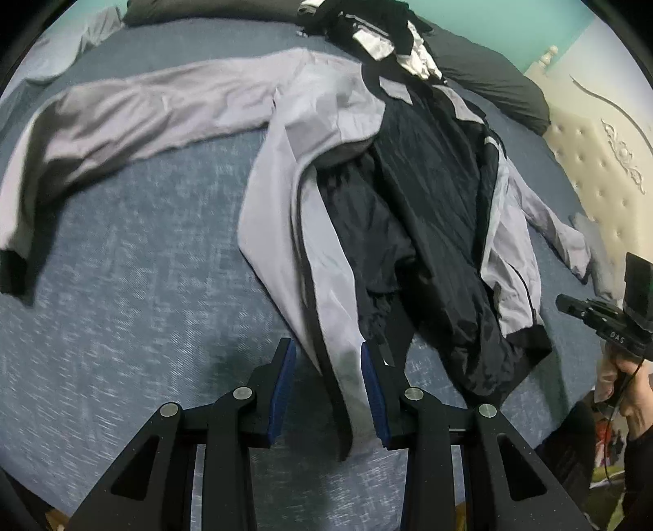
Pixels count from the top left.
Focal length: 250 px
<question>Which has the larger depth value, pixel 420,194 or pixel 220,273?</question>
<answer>Pixel 420,194</answer>
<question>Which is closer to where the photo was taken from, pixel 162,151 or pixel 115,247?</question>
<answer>Pixel 115,247</answer>
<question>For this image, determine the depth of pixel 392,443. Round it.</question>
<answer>6cm</answer>
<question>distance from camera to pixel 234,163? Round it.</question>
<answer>22cm</answer>
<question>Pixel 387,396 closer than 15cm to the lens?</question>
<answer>Yes</answer>
